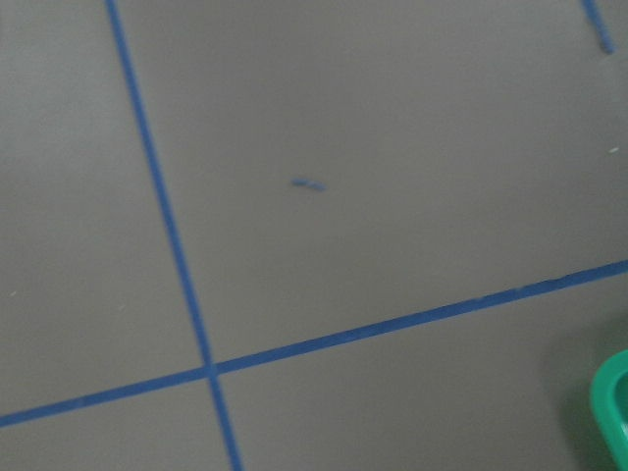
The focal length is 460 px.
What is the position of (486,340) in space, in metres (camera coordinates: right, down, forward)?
(0.141, 0.085, 0.372)

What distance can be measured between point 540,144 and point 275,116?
22.4cm

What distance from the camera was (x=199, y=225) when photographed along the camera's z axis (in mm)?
404

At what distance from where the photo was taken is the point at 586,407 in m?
0.360

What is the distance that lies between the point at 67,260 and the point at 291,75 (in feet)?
0.867

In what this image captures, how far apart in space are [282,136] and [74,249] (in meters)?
0.216

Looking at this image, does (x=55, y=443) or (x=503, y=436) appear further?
(x=55, y=443)

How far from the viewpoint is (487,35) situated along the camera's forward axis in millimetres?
387

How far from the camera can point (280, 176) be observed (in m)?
0.398

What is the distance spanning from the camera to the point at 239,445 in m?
0.390

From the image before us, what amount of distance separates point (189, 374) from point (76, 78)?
292 mm

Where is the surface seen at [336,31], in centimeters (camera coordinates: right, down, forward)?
(1.9, -18.1, 40.1)

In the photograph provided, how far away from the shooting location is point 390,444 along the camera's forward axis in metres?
0.378

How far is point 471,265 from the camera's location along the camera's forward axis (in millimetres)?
376

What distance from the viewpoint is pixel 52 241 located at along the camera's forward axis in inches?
16.48

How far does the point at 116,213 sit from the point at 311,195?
0.586 ft

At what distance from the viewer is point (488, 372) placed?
37.1 centimetres

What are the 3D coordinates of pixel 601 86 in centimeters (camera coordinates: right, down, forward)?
(23.6, -12.4, 37.2)

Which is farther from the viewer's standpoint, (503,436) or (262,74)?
(262,74)

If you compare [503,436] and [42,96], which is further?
[42,96]

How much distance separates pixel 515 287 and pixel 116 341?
0.348 metres
